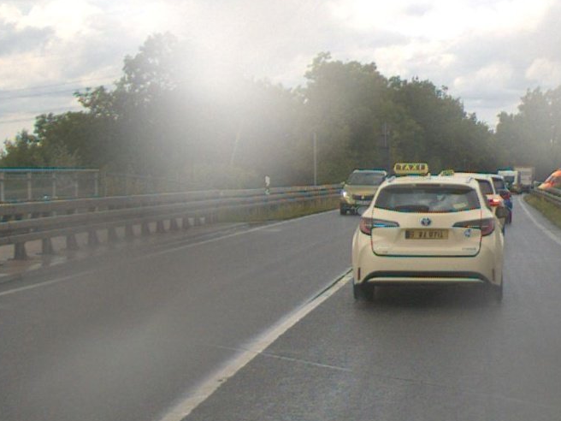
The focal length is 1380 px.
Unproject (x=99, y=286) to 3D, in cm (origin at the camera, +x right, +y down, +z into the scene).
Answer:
(-231, 93, 1857)

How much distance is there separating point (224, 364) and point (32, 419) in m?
2.58

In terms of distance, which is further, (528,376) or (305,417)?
(528,376)

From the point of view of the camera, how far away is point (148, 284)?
1873cm

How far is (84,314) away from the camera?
1474cm

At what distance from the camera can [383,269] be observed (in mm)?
15179

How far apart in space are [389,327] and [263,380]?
11.2ft

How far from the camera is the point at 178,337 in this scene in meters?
12.7

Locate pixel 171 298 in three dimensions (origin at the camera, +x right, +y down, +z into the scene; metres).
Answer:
(-1.25, 0.97, 16.62)

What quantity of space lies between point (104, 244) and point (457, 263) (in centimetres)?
1232

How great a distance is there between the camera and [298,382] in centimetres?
1009

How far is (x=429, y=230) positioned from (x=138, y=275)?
6.26 metres

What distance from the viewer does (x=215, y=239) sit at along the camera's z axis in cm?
3033

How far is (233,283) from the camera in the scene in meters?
19.1

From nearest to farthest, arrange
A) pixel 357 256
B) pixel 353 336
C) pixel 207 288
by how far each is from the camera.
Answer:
pixel 353 336
pixel 357 256
pixel 207 288

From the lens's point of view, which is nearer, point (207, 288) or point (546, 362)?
point (546, 362)

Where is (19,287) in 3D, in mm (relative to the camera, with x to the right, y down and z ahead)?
(-3238, 917, 18121)

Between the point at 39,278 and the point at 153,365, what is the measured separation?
912cm

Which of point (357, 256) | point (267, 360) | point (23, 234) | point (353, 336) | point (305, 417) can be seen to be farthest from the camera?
point (23, 234)

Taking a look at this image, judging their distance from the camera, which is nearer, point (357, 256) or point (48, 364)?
point (48, 364)

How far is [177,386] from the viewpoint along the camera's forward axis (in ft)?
32.5

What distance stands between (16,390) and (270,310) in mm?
5659

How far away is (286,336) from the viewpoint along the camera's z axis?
12757mm
